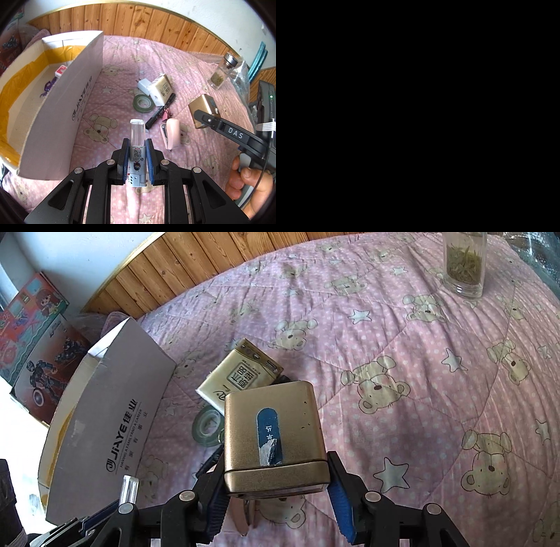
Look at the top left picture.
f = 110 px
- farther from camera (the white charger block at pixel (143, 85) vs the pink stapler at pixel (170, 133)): the white charger block
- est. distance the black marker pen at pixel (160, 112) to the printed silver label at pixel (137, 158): 14 centimetres
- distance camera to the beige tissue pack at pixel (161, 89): 23 centimetres
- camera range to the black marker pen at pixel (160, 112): 23 centimetres
